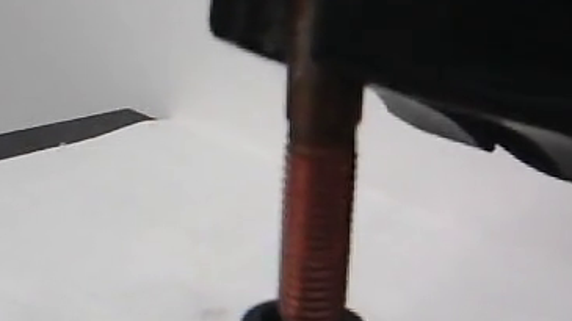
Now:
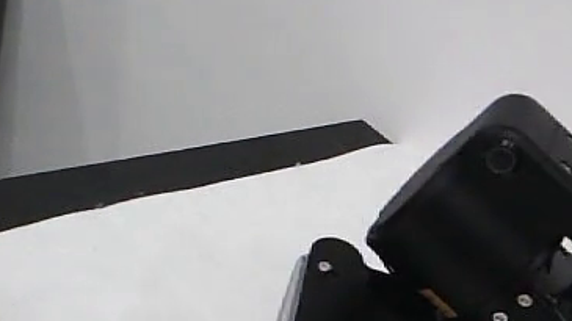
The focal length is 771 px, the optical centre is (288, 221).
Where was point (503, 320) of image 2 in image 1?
moved
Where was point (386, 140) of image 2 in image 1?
[152, 117]
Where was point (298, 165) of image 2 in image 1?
[61, 145]
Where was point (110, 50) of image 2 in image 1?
out of view
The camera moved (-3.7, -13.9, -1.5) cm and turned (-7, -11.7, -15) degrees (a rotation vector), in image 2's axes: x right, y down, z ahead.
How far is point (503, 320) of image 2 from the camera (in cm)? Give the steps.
In image 1: it moved, so can't triangulate
Depth ≈ 27.8 cm
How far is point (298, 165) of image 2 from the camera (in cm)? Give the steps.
In image 1: (61, 145)
Lens distortion: small
Without the rotation = (61, 145) rotated by (7, 11.7, 15) degrees = (259, 18)
Parallax in y = 18 − 165 = -147 px
Pixels from centre = 18 − 221 = -203 px
Depth = (focal length × move down − pixels from centre × move ahead) / parallax = (771 × (-13.9) − (-203) × (-1.5)) / (-147) = (-10716.9 − 304.5) / (-147) = -11021.4 / (-147) = 75.0 cm
